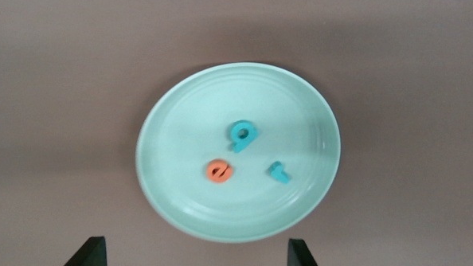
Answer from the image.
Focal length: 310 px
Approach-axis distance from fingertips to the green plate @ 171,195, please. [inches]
6.4

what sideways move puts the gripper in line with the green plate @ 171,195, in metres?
left: 0.039

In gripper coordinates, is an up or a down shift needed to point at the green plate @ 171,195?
down

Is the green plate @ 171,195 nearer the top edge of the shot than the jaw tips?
yes

